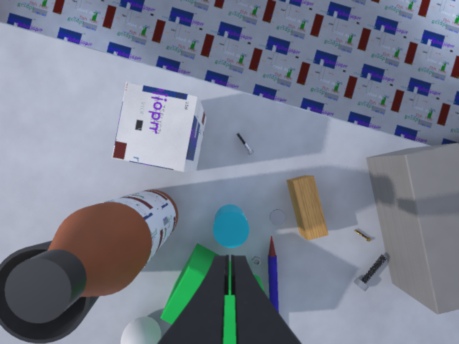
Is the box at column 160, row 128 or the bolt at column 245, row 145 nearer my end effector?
the box
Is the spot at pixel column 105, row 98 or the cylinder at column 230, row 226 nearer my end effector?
the cylinder at column 230, row 226
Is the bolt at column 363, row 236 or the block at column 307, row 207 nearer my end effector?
the block
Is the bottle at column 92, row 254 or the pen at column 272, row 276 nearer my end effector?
the bottle
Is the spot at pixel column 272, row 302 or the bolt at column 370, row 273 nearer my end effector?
the spot at pixel column 272, row 302
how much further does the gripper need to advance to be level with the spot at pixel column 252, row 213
14.7 cm
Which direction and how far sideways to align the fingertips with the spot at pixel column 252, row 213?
right: 2.7 cm
